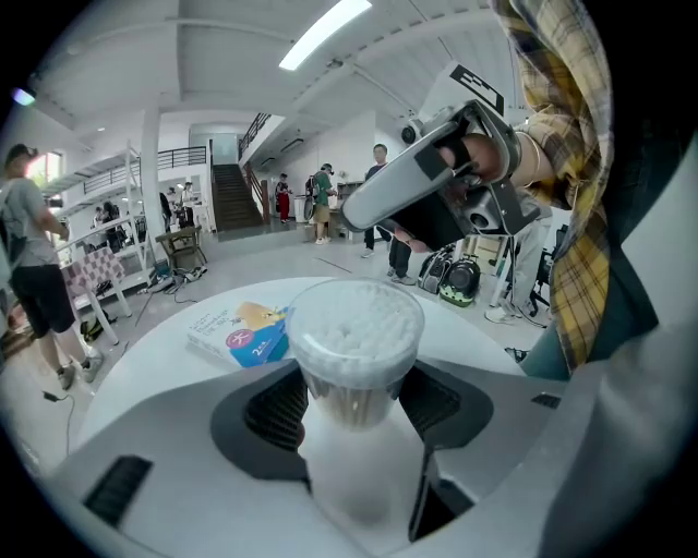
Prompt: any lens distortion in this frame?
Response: Yes, strong fisheye with dark corners

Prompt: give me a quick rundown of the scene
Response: A gripper at the bottom of the view is around a clear cup with white contents, above a round white table with a colorful package on it. On the right, someone in a plaid shirt is holding another gripper-like device. Behind them is a big white room with several people, backpacks on the floor and a staircase.

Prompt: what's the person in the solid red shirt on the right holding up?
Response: The shirt on the right is yellow plaid, not solid red, and they're holding a grey and black gripper-like device.

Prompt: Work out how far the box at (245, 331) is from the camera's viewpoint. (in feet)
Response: 0.5ft.

